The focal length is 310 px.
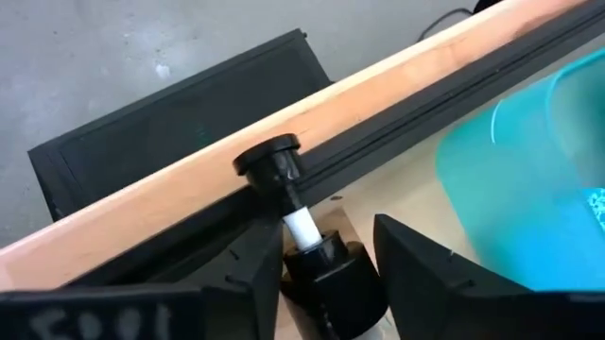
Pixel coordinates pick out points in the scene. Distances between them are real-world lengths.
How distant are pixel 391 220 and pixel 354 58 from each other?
1.05 metres

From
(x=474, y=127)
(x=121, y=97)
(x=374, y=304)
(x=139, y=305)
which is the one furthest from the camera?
(x=121, y=97)

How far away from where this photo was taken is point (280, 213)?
9.7 cm

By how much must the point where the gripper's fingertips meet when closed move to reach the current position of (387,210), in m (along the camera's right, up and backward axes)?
(0.027, 0.002, -0.028)

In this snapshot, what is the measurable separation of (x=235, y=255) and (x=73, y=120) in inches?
41.05

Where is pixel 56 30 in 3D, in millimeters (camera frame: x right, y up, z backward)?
(-727, 414, -885)

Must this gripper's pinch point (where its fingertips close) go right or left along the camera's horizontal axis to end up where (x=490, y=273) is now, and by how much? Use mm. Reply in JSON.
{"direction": "right", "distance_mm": 29}

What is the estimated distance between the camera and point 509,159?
0.11 meters

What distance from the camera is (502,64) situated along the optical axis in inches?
5.09

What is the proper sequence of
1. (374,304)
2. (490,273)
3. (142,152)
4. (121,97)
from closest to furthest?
(490,273) → (374,304) → (142,152) → (121,97)

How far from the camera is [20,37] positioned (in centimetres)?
86.5

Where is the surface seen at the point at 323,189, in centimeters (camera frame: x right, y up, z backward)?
(0.7, -0.6, -11.2)

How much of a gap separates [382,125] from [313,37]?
101.3cm

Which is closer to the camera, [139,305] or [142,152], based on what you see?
[139,305]

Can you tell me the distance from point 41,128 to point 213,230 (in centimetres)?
104.1

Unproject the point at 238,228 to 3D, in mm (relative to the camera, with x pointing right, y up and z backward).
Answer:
(-23, -20, -108)

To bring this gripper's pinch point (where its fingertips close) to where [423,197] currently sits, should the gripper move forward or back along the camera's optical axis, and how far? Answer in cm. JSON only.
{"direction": "forward", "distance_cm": 3.5}

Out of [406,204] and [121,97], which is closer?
[406,204]

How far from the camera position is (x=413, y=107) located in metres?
0.12

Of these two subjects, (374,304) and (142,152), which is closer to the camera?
(374,304)

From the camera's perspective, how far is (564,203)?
95mm

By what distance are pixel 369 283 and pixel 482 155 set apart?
0.07 metres

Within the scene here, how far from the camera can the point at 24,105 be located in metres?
0.85

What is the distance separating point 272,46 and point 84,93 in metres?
0.68

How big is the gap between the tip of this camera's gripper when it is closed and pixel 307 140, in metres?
0.04

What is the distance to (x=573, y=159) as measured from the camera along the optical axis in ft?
0.50

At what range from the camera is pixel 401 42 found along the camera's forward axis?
109.1 cm
